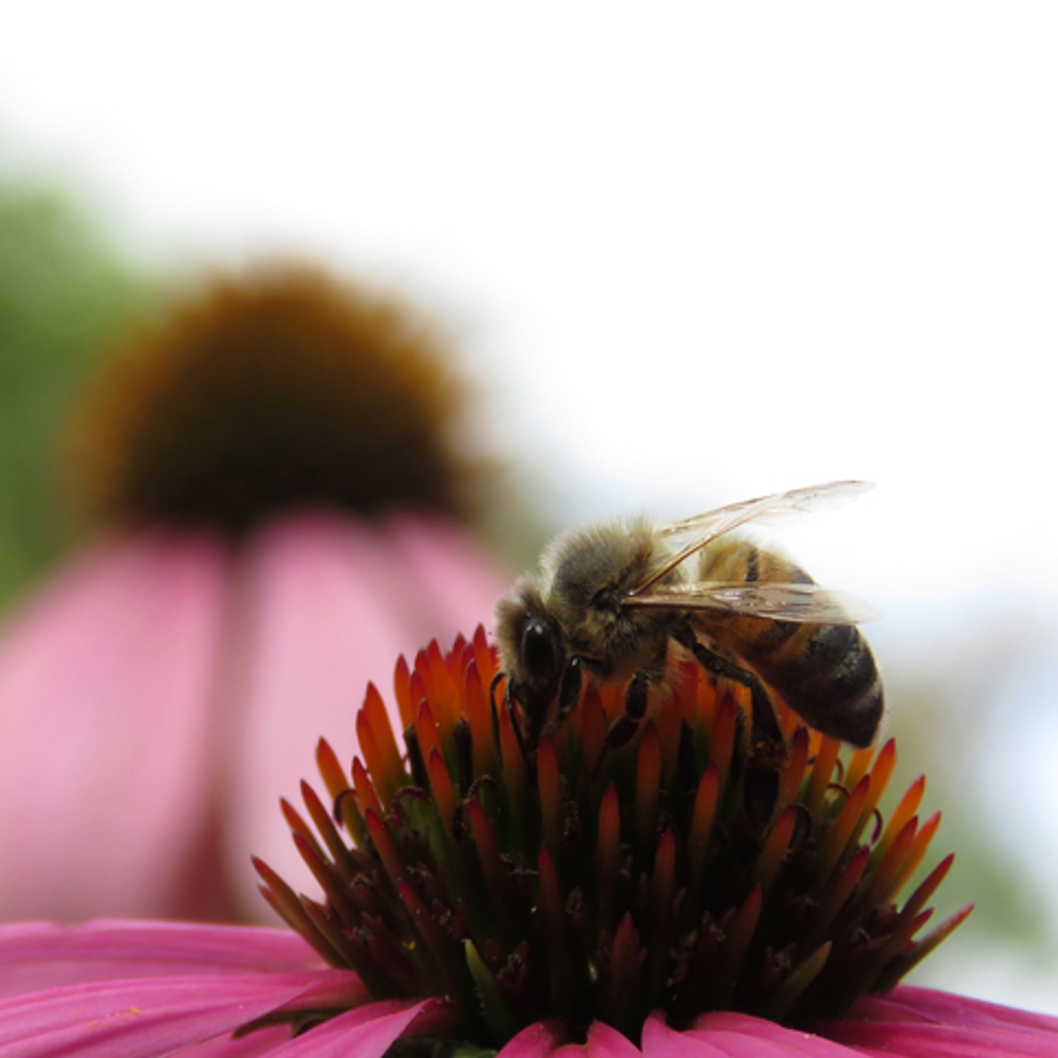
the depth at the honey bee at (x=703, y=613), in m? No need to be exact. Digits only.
0.08
